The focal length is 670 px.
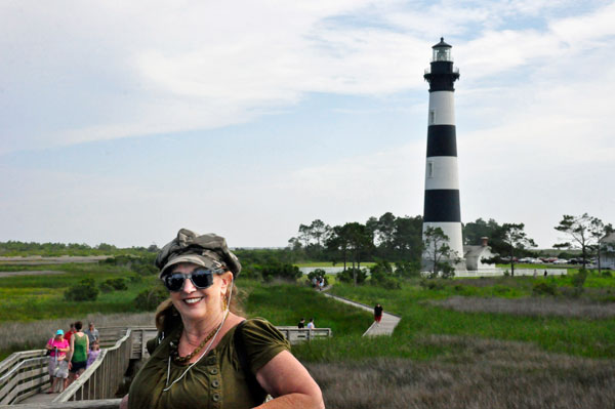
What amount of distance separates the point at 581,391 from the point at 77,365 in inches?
414

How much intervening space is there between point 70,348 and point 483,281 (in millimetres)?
50166

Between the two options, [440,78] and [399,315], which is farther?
[440,78]

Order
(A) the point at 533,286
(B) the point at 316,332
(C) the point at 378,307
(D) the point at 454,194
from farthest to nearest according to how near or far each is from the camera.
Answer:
1. (D) the point at 454,194
2. (A) the point at 533,286
3. (C) the point at 378,307
4. (B) the point at 316,332

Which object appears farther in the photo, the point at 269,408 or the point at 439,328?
the point at 439,328

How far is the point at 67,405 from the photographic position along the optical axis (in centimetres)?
394

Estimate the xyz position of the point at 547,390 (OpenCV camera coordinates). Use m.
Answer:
(4.85, 3.74, 13.42)

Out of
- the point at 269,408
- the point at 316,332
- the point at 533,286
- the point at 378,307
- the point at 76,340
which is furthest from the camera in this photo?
the point at 533,286

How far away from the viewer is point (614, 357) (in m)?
18.5

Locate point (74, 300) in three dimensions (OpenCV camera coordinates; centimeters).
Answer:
(-1470, 607, 4194)

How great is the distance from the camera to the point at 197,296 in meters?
2.79

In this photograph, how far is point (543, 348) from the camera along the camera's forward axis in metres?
20.3

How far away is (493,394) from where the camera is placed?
43.0 ft

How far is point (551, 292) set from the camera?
4262 centimetres

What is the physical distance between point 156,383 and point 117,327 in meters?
23.3

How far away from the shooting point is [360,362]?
1800cm

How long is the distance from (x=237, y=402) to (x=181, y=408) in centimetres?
22

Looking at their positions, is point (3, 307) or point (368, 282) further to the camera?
point (368, 282)

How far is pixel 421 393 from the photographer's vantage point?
44.4 ft

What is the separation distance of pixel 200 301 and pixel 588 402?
11.6 metres

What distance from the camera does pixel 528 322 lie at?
2811 centimetres

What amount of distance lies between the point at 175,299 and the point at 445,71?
5743 centimetres

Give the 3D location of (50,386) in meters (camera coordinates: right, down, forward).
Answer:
(-5.85, 4.16, 15.17)
